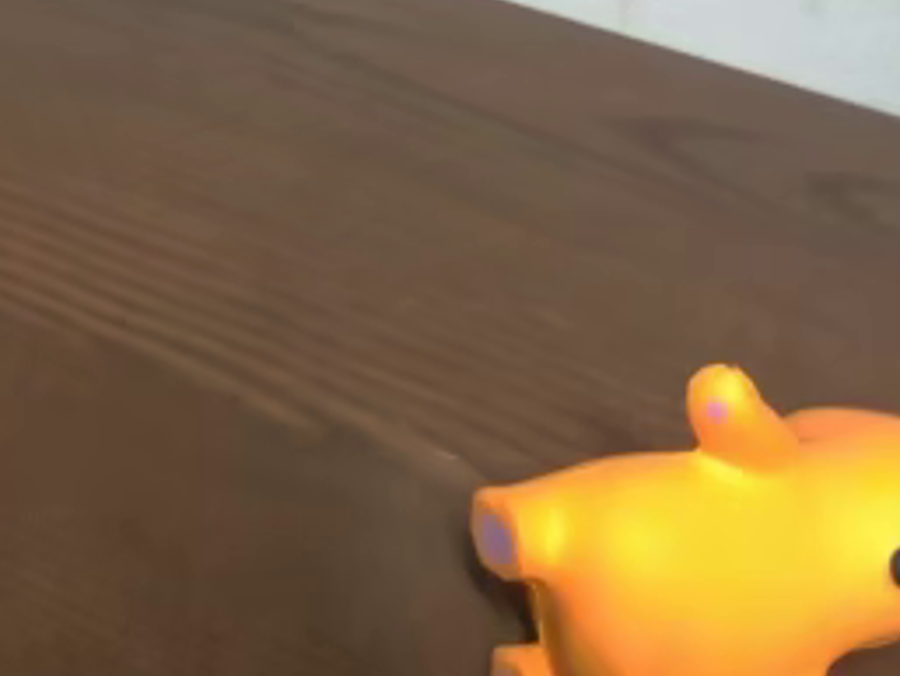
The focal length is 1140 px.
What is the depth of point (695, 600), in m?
0.24
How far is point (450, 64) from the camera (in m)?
0.55
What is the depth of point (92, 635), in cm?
27.6
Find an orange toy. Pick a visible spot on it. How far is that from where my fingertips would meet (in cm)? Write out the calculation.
Where the fingertips would meet: at (348, 646), depth: about 9.5 cm
Orange toy: at (737, 558), depth: about 24.5 cm
Ahead = object depth - fingertip depth = 24.5 - 9.5 = 15.0 cm
Right of the fingertips: about 8.2 cm
Down from the fingertips: about 3.4 cm
Straight-line distance = sqrt(ahead^2 + right^2 + down^2) = sqrt(15.0^2 + 8.2^2 + 3.4^2) = 17.4 cm
